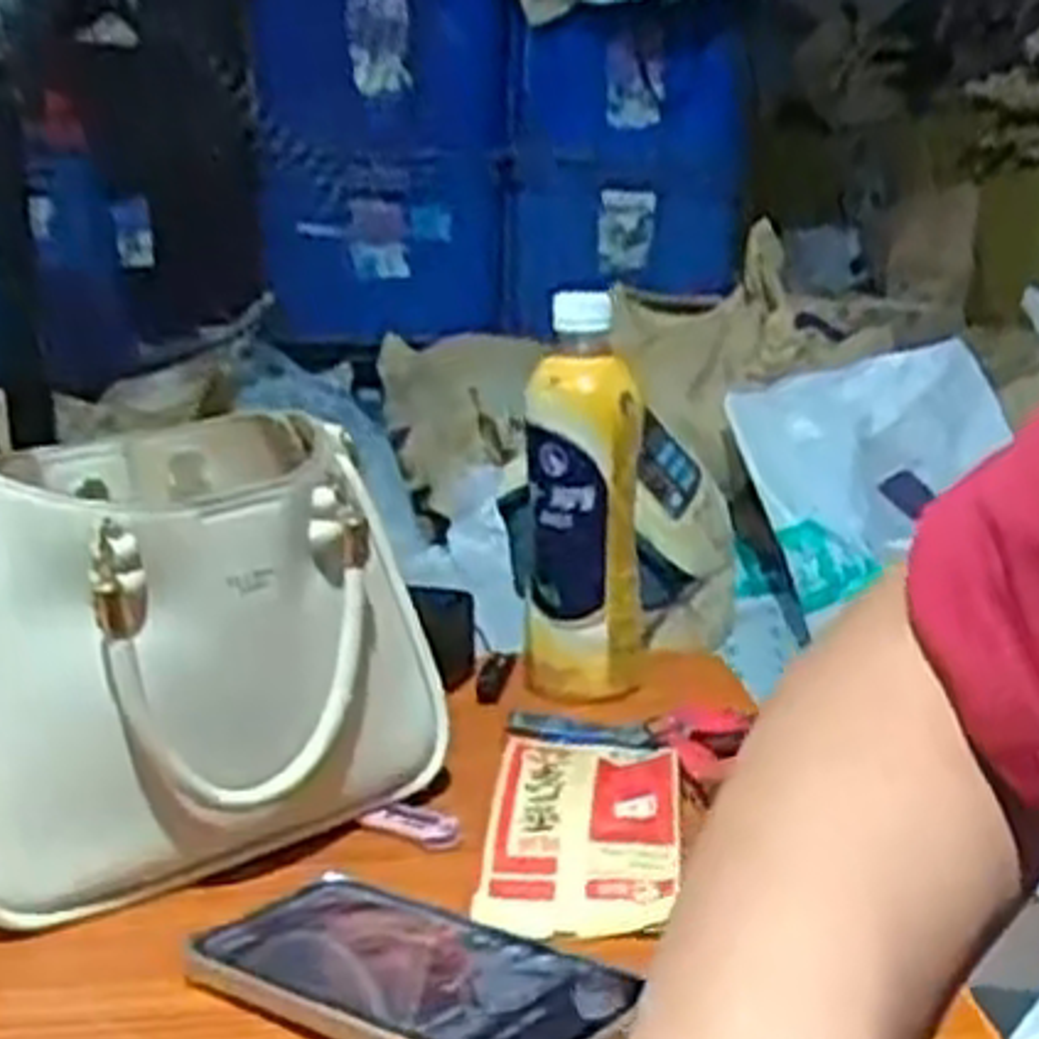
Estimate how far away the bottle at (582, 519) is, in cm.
84.4
